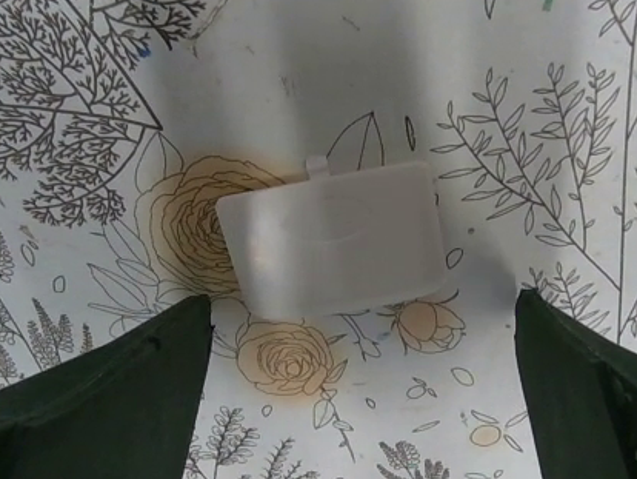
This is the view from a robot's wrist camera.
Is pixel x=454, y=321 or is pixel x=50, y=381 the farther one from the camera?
Pixel x=454, y=321
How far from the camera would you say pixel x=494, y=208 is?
138mm
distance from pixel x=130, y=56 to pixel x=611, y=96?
100mm
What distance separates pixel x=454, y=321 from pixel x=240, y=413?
68mm
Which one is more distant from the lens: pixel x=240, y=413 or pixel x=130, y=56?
Pixel x=240, y=413
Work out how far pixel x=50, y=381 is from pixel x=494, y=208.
96mm
